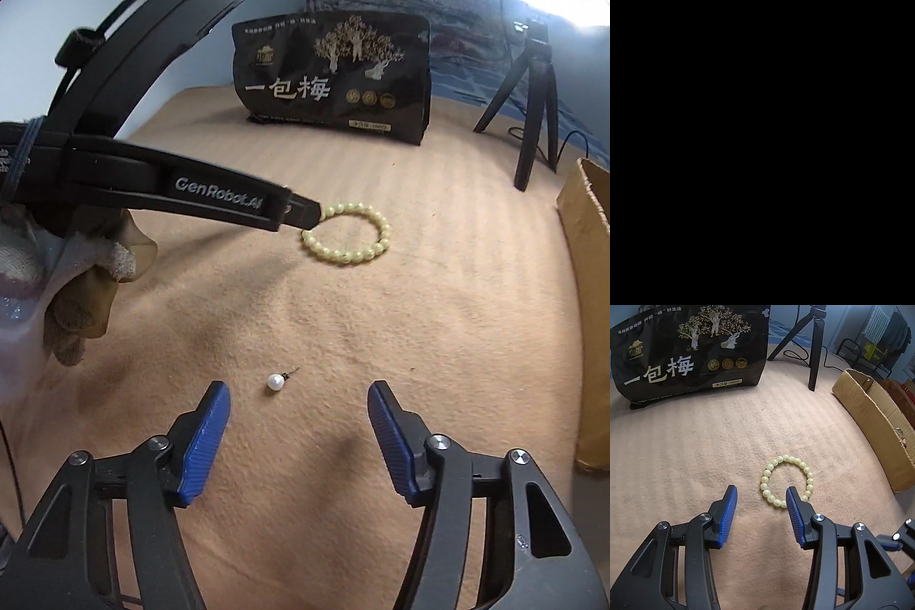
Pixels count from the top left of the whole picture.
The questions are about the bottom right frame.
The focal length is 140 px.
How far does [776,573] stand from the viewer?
0.11 meters

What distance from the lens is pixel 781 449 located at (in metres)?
0.17

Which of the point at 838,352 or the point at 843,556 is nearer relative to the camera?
the point at 843,556

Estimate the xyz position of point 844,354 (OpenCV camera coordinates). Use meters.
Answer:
(1.357, -1.665, 1.603)

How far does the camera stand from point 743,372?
18.8cm

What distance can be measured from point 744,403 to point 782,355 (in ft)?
0.80

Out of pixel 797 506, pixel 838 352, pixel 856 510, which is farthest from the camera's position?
pixel 838 352

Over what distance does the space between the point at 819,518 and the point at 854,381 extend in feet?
0.82

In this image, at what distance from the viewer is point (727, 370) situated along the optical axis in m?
0.18

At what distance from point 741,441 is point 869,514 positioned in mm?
206

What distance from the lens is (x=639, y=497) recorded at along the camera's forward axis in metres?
0.11

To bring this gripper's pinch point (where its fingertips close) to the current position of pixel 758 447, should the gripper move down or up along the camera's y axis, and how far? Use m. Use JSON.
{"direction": "up", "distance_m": 0.043}

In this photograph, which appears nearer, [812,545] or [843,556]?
[812,545]

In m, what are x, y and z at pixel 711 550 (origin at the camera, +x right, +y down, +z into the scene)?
(-0.046, 0.086, 0.106)

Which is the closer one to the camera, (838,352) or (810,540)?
(810,540)

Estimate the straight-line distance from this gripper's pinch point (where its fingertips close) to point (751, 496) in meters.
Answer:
0.01

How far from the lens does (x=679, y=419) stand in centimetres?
16.4

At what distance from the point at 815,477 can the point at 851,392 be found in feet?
0.61

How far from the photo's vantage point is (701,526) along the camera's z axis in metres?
0.07

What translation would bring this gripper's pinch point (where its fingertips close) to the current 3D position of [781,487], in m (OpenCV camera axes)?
(0.023, 0.001, 0.019)

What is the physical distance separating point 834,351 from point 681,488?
243.7cm

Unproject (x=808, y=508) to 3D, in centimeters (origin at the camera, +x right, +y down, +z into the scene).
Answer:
(3.1, 3.4, 8.9)

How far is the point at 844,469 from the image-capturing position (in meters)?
0.18

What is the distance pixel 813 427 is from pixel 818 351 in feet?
0.55

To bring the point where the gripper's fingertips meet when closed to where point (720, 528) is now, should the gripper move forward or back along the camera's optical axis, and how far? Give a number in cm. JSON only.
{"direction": "back", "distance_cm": 6.0}

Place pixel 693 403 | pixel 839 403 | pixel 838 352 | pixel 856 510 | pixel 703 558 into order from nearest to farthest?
pixel 703 558 < pixel 856 510 < pixel 693 403 < pixel 839 403 < pixel 838 352

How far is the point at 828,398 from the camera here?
0.832 feet
